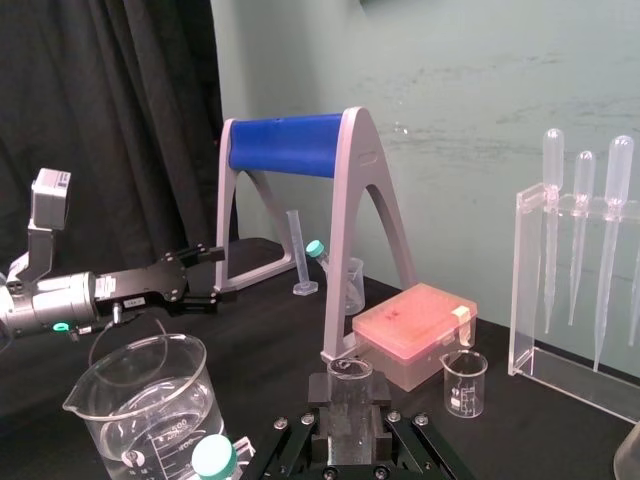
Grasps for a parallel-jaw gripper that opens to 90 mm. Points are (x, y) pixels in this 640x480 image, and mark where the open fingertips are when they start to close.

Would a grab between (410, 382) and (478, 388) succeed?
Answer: No

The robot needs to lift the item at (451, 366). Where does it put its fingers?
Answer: [[429, 384], [499, 391]]

